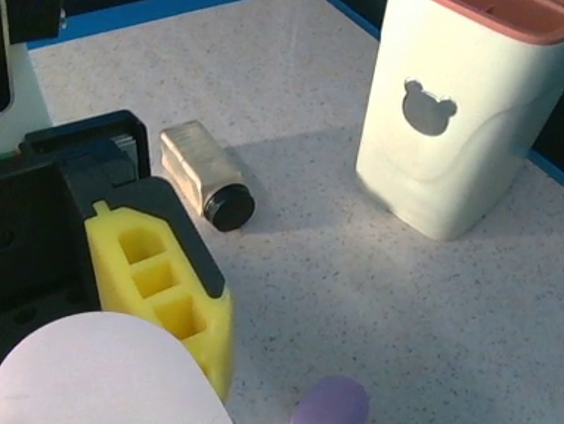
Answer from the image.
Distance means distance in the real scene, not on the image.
The distance of point 253,384 from point 18,219 is about 0.278 m.
Point 253,384 appears at a camera distance of 0.404 m.
The image puts point 495,204 at a depth of 0.541 m.
The camera sees point 191,56 at a depth of 0.682 m.
